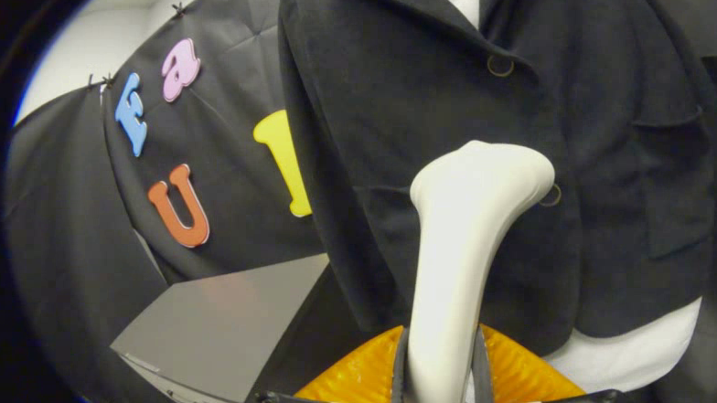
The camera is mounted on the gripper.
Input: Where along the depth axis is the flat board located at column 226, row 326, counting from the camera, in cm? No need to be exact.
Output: 33 cm
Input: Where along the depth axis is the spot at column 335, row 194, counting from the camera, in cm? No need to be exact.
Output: 31 cm
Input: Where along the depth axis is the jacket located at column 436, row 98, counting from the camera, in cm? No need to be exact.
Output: 22 cm
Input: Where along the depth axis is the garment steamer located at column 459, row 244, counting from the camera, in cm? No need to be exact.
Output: 13 cm
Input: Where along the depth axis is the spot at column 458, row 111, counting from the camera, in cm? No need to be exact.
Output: 22 cm
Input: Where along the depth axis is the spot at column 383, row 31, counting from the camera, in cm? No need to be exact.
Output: 22 cm
